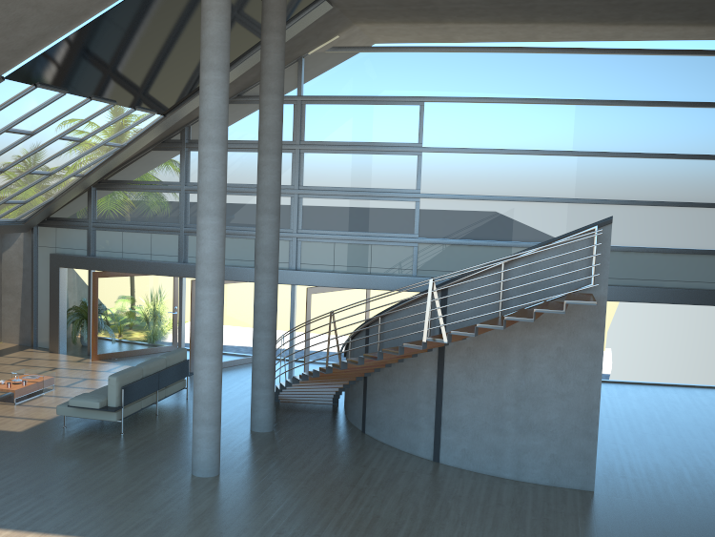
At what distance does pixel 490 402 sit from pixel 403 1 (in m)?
7.03

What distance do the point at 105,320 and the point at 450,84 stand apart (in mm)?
8964

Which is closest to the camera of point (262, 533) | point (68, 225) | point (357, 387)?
point (262, 533)

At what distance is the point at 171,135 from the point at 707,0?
1039cm

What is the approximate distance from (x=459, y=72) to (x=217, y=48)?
6.94 meters

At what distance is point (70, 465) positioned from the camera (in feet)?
37.1

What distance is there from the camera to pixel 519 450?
11.6 m

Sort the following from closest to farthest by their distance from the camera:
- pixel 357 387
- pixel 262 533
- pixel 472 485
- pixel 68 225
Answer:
1. pixel 262 533
2. pixel 472 485
3. pixel 357 387
4. pixel 68 225

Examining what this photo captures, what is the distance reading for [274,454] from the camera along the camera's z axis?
12.3 meters

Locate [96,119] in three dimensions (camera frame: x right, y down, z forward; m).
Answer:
(-4.57, -2.61, 14.64)

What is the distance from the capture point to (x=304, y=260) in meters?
17.2

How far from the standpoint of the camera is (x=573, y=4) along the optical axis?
14433 mm

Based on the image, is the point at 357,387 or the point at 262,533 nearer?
the point at 262,533

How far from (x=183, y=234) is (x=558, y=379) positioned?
30.6 feet

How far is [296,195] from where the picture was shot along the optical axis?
1708 cm

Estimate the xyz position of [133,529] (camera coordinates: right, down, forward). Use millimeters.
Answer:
(-2487, 2908, 9264)

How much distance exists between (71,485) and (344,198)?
8324mm

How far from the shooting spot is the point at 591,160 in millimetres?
16378

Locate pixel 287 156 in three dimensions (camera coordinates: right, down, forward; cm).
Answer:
(-142, -226, 1712)

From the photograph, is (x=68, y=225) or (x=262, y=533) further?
(x=68, y=225)

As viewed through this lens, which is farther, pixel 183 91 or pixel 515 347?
pixel 183 91

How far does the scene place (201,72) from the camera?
1076cm

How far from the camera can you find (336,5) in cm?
1489
